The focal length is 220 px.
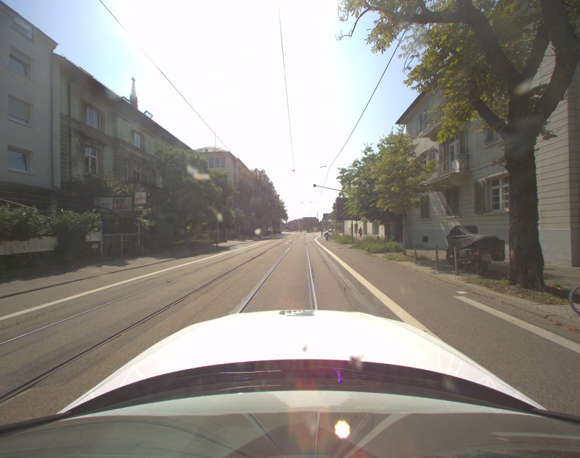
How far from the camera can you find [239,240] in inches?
1360

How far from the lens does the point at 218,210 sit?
77.3 feet

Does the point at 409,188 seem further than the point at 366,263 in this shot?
Yes

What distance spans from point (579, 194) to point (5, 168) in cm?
2634

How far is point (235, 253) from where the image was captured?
1507 centimetres

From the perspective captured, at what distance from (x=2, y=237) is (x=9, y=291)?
2.68 metres

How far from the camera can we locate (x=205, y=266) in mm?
9789

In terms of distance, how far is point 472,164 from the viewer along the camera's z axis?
38.6 ft

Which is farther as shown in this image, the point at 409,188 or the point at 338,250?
the point at 338,250

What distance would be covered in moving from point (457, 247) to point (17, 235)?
15897mm

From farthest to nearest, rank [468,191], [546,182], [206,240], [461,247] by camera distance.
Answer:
[206,240], [468,191], [546,182], [461,247]

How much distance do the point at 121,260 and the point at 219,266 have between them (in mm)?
7476

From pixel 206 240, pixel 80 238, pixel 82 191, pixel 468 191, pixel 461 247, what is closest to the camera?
pixel 461 247

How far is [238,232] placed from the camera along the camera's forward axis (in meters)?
37.4

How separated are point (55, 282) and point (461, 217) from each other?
18.8 metres

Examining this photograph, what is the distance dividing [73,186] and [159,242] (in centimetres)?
601

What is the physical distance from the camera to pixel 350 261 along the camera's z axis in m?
10.3

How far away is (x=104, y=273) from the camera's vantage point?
899 cm

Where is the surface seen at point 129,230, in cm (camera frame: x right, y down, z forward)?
(-1118, 19, 1472)

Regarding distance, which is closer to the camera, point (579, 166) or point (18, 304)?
point (18, 304)

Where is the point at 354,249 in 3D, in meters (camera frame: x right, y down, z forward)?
(4.65, 1.69, 16.77)

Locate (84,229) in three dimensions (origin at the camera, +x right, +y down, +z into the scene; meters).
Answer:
(-9.76, 0.10, 10.09)

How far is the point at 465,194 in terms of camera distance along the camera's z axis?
1228 cm
